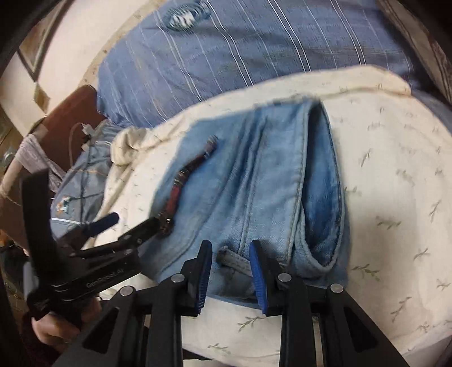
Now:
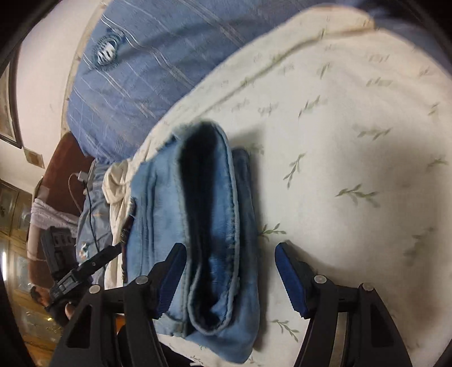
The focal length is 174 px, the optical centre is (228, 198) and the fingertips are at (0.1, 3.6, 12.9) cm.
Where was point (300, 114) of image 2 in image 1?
[368, 128]
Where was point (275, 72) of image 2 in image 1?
[343, 99]
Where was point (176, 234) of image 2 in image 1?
[291, 170]
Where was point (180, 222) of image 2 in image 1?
[299, 160]
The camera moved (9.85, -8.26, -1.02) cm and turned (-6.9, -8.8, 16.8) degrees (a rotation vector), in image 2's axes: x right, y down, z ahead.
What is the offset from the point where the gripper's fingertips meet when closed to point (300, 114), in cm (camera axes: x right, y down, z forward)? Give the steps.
Match in image 1: (368, 128)
Lens distortion: too large to triangulate
Depth ≈ 12.1 cm
Right of the camera ≈ 5.9 cm
Down from the camera ≈ -6.9 cm
Offset = (right, down, depth) - fingertips = (5.9, -6.9, 12.1) - (0.1, 3.6, 12.9) = (5.8, -10.5, -0.8) cm
Between the fingers? no
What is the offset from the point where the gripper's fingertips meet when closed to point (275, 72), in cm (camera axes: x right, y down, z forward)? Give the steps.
Match in image 1: (343, 99)
Lens distortion: too large to triangulate
Depth ≈ 15.8 cm
Right of the camera ≈ 5.5 cm
Down from the camera ≈ -14.8 cm
Offset = (right, down, depth) - fingertips = (5.5, -14.8, 15.8) - (0.1, 3.6, 12.9) = (5.4, -18.4, 2.9) cm
Between the fingers? no
